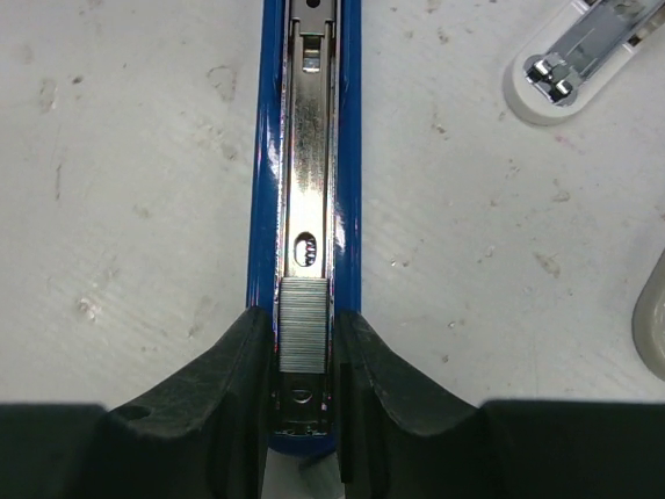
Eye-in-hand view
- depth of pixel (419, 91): 17.0 centimeters
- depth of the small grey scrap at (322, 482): 15.4 centimeters
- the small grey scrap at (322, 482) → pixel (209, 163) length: 10.7 centimeters
